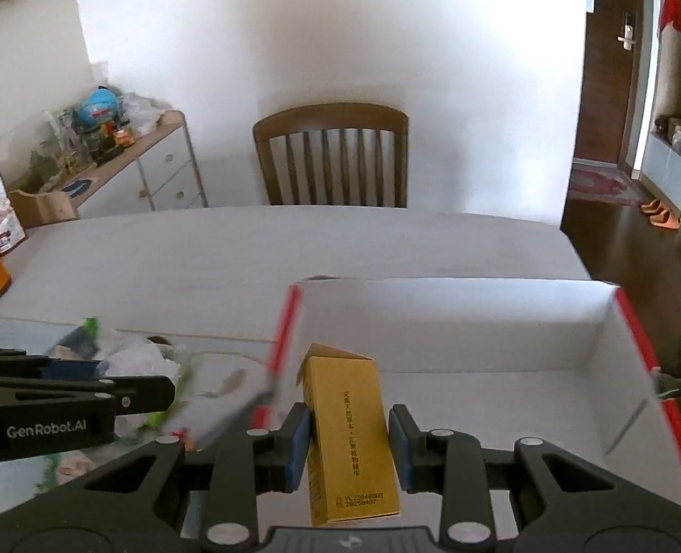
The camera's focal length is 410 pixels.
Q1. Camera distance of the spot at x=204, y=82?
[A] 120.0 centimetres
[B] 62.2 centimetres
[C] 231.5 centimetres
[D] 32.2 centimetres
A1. A

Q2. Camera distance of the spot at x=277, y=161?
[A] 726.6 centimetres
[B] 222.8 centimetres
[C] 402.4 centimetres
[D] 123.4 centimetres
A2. D

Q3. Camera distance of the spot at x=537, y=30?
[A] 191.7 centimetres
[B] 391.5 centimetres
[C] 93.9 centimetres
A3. C

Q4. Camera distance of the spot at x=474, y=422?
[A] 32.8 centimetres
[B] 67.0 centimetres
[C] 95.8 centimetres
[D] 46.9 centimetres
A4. A

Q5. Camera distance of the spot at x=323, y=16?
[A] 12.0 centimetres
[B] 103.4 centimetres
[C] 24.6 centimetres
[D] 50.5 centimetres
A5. B

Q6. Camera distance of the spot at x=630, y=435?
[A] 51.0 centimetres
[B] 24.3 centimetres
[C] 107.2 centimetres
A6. B

